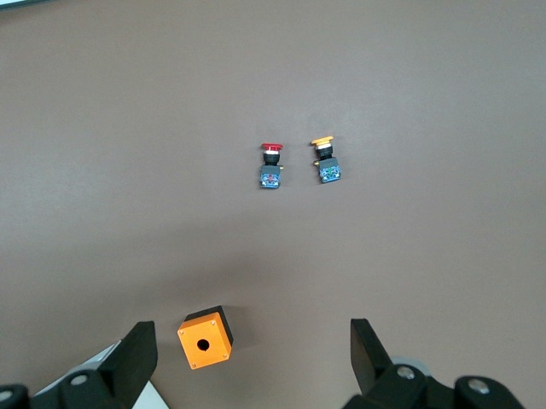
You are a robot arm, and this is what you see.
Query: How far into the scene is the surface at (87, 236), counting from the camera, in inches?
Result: 24.4
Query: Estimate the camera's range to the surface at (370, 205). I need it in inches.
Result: 23.8
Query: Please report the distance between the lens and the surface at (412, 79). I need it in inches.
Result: 22.7
